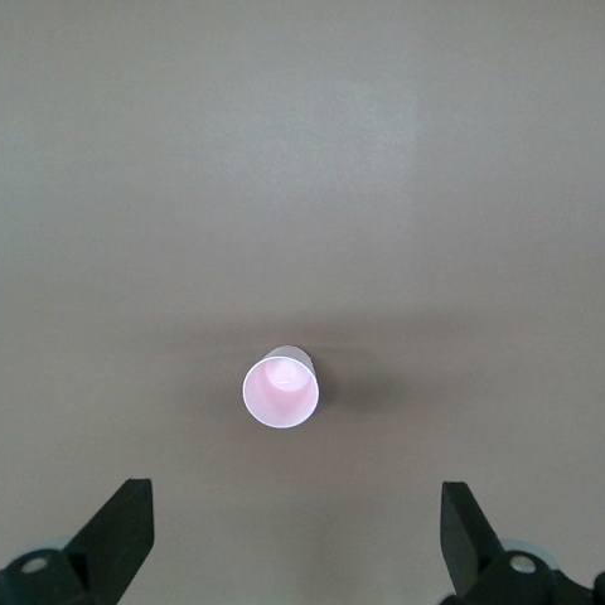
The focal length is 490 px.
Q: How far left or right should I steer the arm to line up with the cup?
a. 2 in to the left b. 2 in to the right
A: a. 2 in to the left
